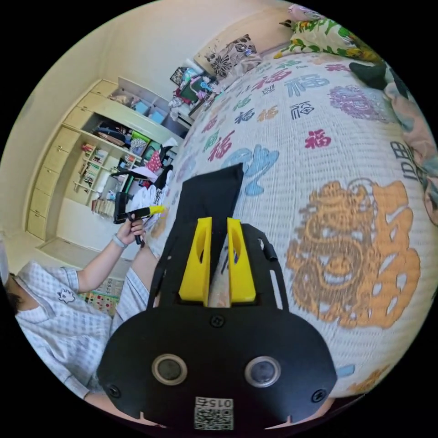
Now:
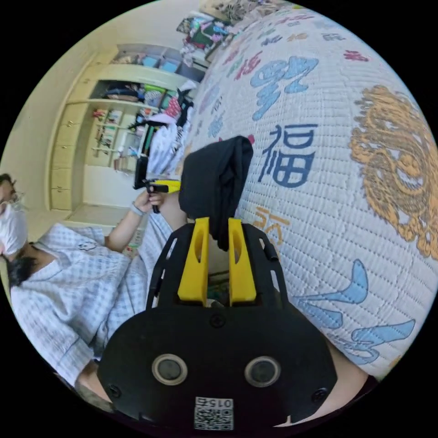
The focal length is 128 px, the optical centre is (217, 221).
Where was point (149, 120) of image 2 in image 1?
[130, 171]
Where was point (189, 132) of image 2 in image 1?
[167, 196]
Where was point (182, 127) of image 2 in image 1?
[160, 189]
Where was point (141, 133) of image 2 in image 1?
[122, 179]
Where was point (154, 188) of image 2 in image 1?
moved
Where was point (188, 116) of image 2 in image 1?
[167, 179]
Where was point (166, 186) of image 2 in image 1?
moved
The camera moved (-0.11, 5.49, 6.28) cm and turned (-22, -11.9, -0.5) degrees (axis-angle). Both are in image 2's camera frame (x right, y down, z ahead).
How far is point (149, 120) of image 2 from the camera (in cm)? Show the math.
In image 1: (130, 171)
Lens distortion: too large to triangulate
Depth ≈ 89.5 cm
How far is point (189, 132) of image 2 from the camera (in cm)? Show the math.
In image 1: (167, 196)
Lens distortion: too large to triangulate
Depth ≈ 50.8 cm
